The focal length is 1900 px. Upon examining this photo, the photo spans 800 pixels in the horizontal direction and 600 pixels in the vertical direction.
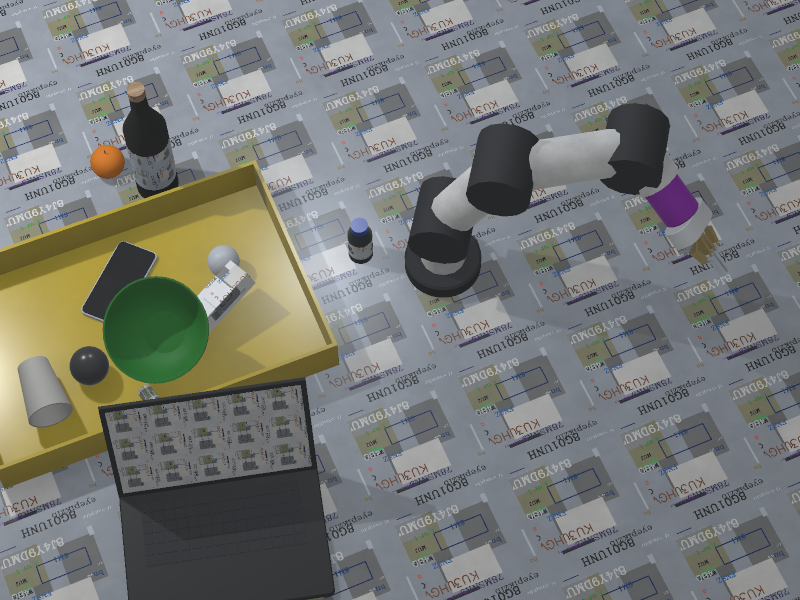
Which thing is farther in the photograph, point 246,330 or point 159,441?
point 246,330

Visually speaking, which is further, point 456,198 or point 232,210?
point 232,210

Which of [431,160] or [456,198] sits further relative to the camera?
[431,160]

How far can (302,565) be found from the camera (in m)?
3.081

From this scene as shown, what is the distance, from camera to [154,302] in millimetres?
3223

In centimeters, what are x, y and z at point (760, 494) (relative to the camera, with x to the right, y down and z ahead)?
(59.7, 32.2, 314.3)

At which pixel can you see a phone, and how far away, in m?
(117, 276), 3.340 m

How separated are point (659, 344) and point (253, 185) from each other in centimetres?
78.3

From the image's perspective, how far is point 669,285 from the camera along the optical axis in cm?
333.1

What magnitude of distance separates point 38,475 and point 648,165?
3.712 ft

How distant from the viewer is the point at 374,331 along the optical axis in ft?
10.810

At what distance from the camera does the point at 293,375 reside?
3231 millimetres

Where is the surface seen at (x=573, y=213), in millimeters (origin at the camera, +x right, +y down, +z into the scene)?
(311, -155, 3403)

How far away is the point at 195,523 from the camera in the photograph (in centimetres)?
311.6

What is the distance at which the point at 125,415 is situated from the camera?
3.024 meters

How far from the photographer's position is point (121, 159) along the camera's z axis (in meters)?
3.419

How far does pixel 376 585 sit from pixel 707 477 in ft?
1.905

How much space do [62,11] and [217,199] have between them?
529 millimetres

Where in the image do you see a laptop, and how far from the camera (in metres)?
[220,495], 3.140 metres
